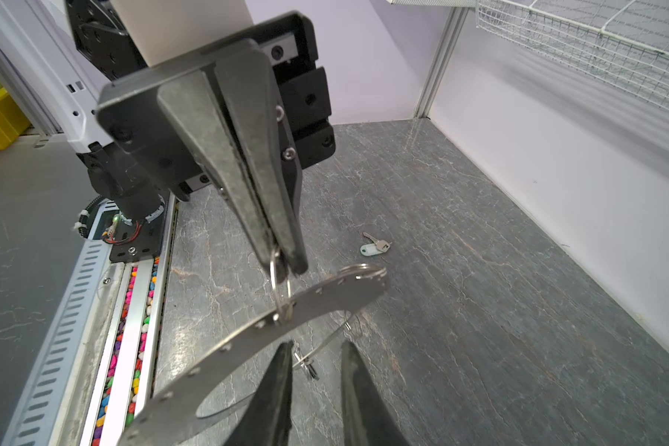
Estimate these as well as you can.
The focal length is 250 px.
Sliding the small dark-tagged key at (308,367) over to the white tag at (372,248) would move it in the image in this vertical direction: up.
In image terms, to be aligned with the gripper, the white tag at (372,248) must travel to the left.
